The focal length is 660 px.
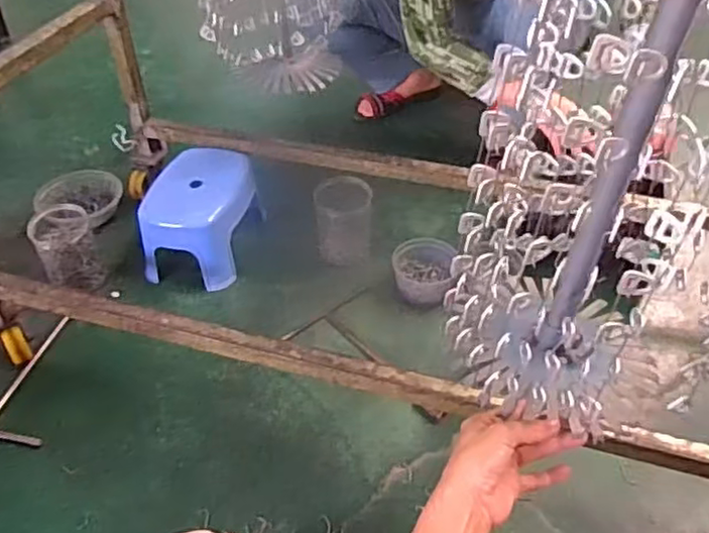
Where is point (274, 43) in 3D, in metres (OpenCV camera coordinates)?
(-0.130, -0.363, 1.070)

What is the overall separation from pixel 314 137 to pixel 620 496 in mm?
1175

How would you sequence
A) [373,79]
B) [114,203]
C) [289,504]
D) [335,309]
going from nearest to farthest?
[289,504], [335,309], [114,203], [373,79]

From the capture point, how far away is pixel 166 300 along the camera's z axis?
46.78 inches

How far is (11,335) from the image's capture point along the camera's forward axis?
105.6 cm

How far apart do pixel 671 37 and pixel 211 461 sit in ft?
2.55

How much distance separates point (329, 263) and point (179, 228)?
0.28m

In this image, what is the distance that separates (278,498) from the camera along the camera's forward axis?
2.957 feet

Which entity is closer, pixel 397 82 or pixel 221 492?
pixel 221 492

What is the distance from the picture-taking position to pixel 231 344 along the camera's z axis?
0.89 metres

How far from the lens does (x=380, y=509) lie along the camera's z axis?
0.88 metres

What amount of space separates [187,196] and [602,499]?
840 millimetres

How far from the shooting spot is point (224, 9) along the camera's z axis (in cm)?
104.4

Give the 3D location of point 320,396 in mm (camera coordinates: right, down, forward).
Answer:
(-53, 199, 1016)

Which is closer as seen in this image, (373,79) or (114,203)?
(114,203)

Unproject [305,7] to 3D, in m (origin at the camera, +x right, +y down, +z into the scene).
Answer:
(-0.079, -0.415, 1.050)

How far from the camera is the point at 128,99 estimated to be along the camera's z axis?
1.30 m

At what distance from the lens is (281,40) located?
1.07m

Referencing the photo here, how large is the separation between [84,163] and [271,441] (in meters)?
0.95

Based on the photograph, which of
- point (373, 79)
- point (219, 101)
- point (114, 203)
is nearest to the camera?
point (114, 203)

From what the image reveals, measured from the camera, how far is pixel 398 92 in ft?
5.33

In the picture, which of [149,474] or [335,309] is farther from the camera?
[335,309]

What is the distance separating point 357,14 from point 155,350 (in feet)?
2.69
